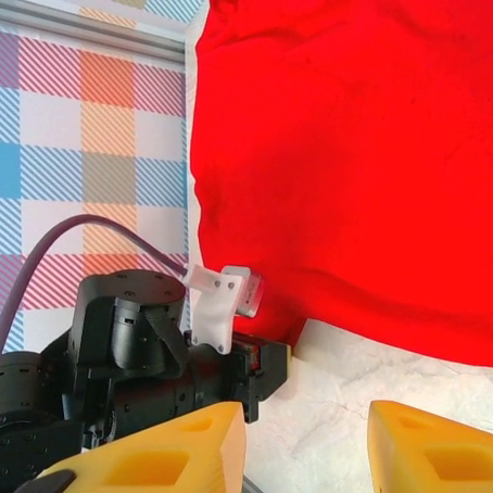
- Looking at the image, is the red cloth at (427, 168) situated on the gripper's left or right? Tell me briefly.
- Right, as far as I can tell.
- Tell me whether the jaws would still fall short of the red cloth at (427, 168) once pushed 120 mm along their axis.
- yes
